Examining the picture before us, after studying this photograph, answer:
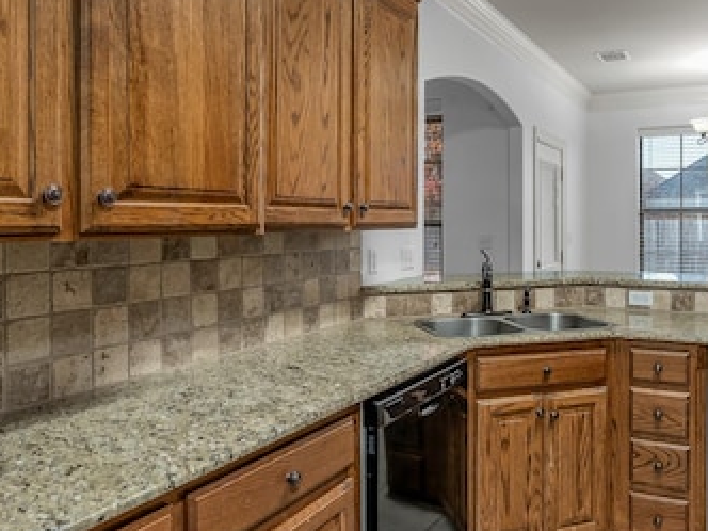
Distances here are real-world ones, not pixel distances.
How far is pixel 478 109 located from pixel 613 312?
255cm

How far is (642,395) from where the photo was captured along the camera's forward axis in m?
2.37

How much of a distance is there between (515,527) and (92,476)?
1.74 m

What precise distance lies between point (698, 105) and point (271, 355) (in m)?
5.54

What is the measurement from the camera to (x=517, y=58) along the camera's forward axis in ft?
15.0

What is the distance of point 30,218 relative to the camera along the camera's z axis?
1244 mm

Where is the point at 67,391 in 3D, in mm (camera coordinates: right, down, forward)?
(-696, 308, 1731)

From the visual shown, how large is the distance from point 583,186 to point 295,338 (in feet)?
16.1

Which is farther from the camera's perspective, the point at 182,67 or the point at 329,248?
the point at 329,248

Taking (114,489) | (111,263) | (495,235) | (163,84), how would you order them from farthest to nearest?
(495,235) → (111,263) → (163,84) → (114,489)

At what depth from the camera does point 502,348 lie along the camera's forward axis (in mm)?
2318

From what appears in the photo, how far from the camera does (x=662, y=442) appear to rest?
235cm

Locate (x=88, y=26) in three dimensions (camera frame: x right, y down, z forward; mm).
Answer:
(-504, -471, 1292)

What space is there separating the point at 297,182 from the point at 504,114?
3133 mm

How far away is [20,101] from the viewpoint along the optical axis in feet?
3.98

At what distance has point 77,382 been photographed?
69.0 inches

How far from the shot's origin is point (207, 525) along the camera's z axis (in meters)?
1.29

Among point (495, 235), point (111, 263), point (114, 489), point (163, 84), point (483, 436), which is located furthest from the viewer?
point (495, 235)

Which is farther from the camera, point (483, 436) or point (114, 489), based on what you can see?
point (483, 436)

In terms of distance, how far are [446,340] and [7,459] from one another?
4.61 feet

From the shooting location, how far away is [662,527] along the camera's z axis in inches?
93.9

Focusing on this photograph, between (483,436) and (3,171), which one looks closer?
(3,171)

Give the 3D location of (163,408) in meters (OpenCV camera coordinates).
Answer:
(-0.44, 0.34, 1.62)
